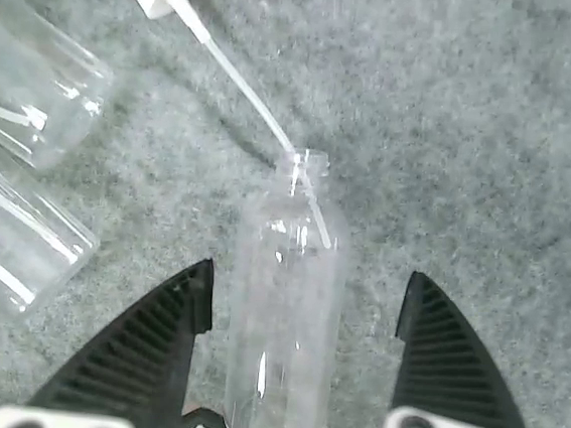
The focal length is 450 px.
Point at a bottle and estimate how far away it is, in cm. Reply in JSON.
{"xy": [287, 274], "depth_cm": 18.7}
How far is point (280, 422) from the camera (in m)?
0.198
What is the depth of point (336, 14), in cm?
16.6
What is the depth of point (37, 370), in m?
0.199
